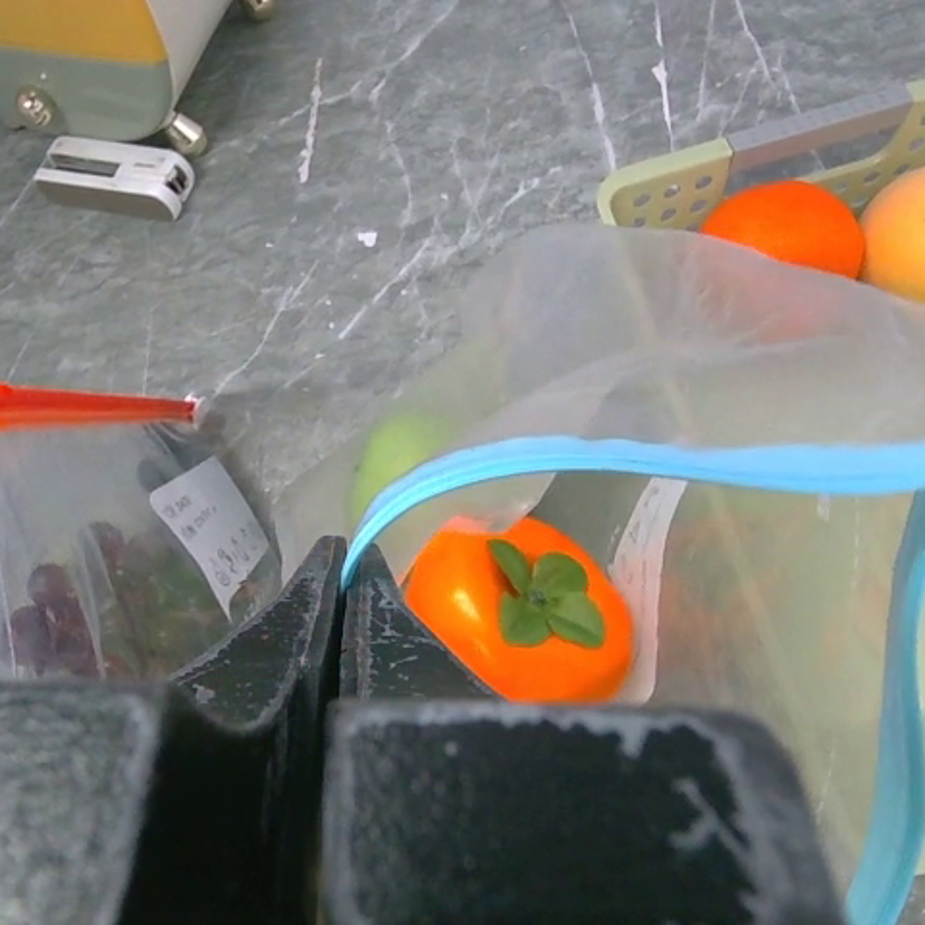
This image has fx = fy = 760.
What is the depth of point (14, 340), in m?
0.486
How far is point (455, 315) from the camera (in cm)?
43.1
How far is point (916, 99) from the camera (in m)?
0.332
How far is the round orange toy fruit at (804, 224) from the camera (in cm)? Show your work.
Physical size ≈ 6.4 cm
Edges: (726, 198), (863, 244)
Size in pixels = √((863 - 726)² + (244 - 198)²) = 145 px
Depth = focal length · physical size / size in pixels = 760 · 6.4 / 145 = 33.5 cm
